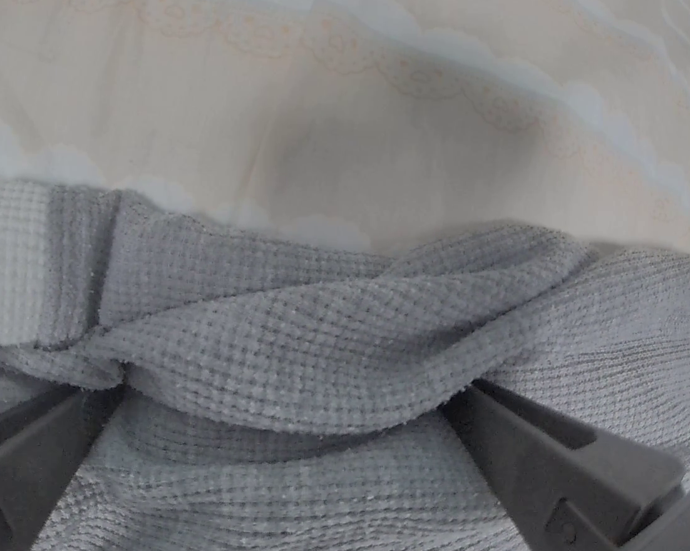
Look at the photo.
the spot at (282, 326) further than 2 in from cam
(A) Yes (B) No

A

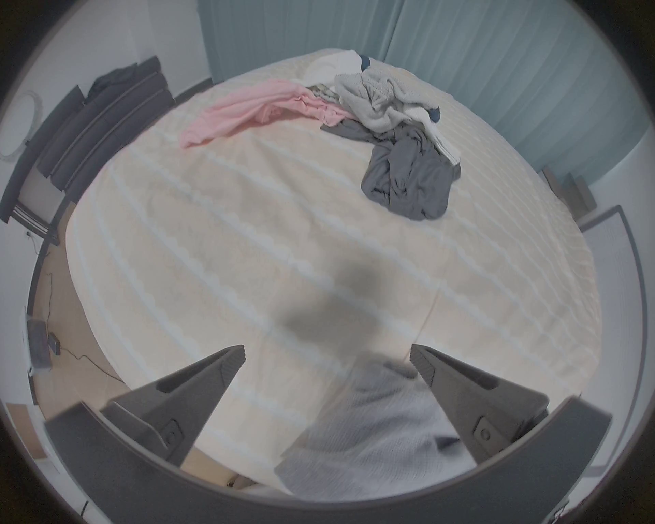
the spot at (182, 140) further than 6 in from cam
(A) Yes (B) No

A

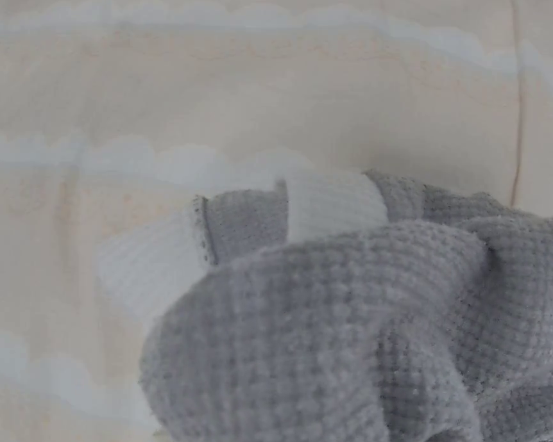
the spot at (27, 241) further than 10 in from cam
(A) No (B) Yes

A

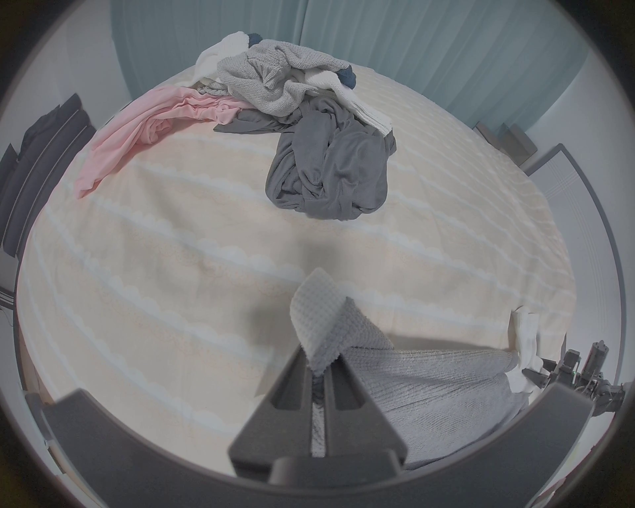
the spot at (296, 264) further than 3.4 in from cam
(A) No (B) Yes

B

